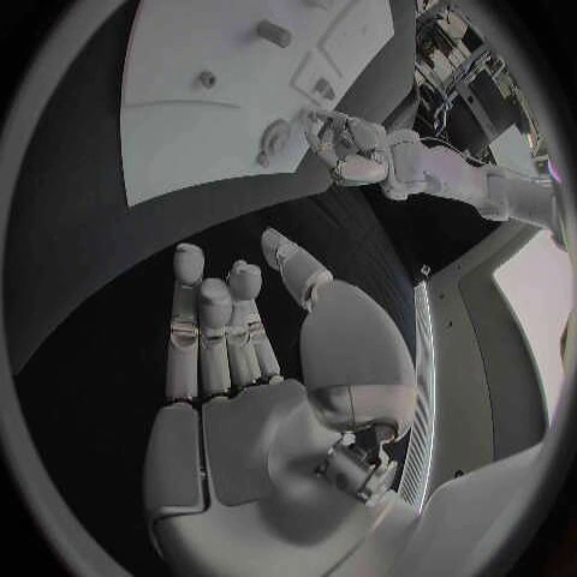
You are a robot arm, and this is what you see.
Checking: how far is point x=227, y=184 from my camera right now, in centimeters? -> about 27.0 cm
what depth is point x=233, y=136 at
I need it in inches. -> about 7.3 in
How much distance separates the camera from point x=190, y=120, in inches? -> about 4.8 in
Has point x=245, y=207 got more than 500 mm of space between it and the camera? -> no
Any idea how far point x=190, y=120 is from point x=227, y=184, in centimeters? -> about 14.7 cm
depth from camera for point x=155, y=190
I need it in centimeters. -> about 15.2 cm
